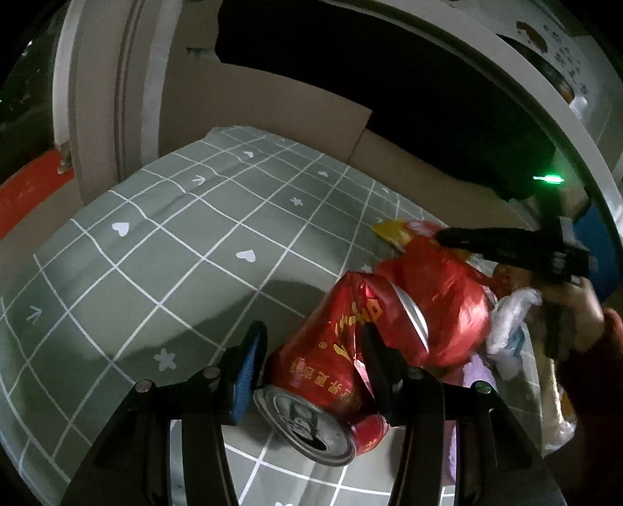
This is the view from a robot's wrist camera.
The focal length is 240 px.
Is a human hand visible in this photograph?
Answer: Yes, a hand is visible at the right side, holding a black device.
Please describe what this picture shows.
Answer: A black two-fingered gripper is positioned around a dented red can on a patterned cloth, with crumpled plastic items nearby and a hand holding a black device with a green light at the right.
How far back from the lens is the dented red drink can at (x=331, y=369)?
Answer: 8.8 cm
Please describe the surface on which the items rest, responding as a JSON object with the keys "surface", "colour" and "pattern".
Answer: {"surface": "cloth-like covering", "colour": "grey-green", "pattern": "white grid lines with small hearts and flowers"}
